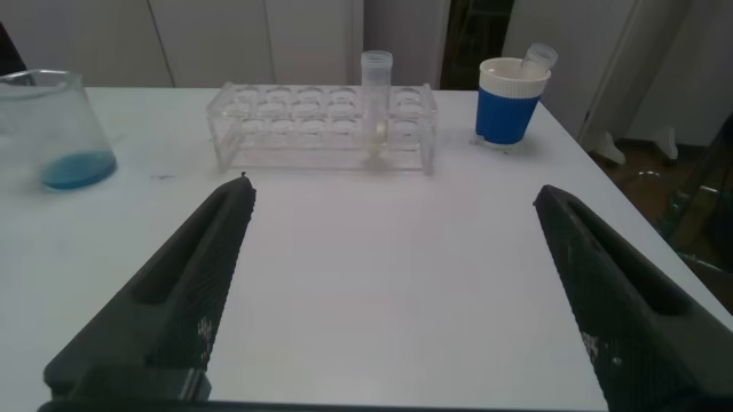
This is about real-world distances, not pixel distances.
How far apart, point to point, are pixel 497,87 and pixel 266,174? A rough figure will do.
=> around 27 centimetres
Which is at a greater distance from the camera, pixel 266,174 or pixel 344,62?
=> pixel 344,62
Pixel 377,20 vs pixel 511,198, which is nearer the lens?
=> pixel 511,198
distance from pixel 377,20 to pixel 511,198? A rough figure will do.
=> around 99 centimetres
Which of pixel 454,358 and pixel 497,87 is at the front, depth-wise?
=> pixel 454,358
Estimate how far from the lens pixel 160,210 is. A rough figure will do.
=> around 36 centimetres
